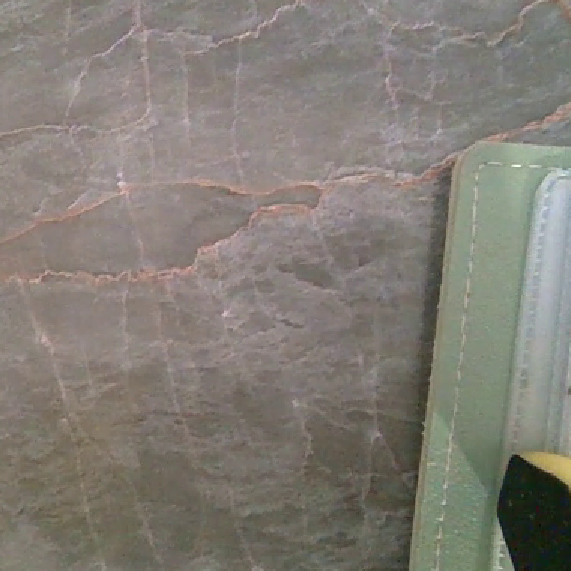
Counting only the direction the gripper points, the sage-green folding card holder near (504, 182) is ahead of the jaw tips by 1.1 inches.
To reach the sage-green folding card holder near (504, 182), the hand has to go right.
